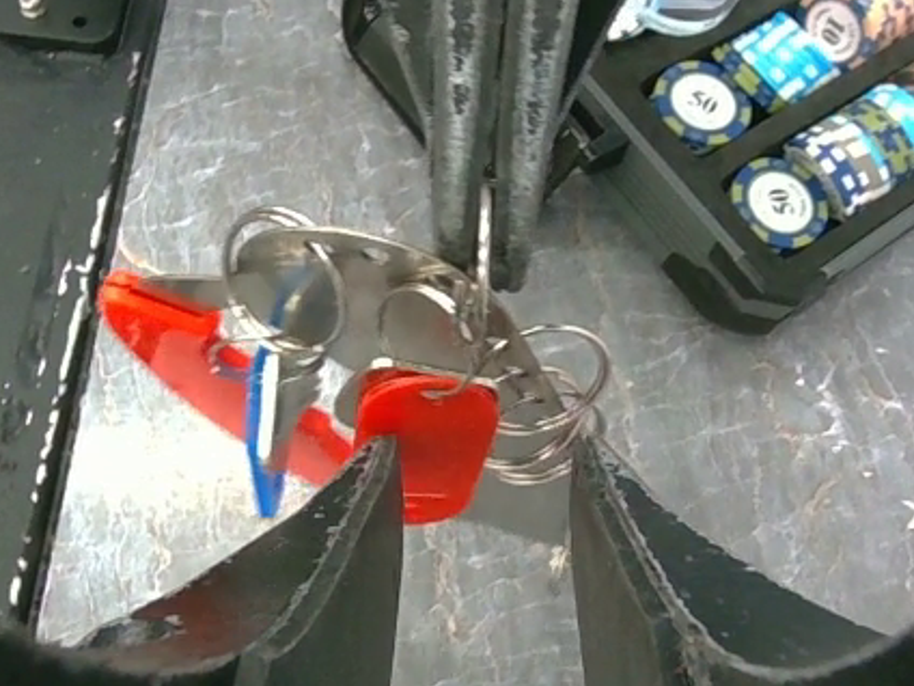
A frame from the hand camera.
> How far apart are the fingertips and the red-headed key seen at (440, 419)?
0.009 meters
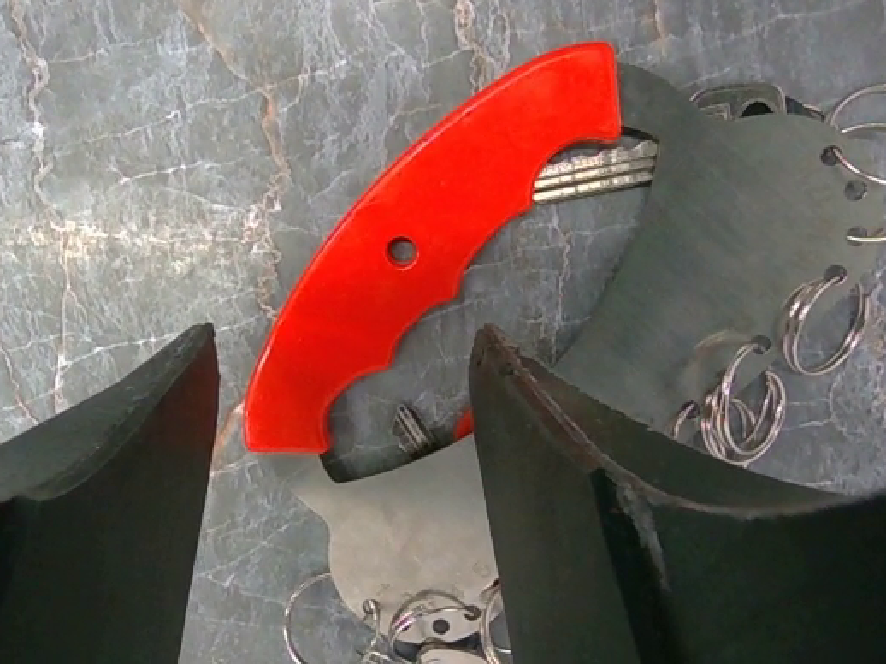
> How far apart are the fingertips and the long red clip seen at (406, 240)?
0.028 meters
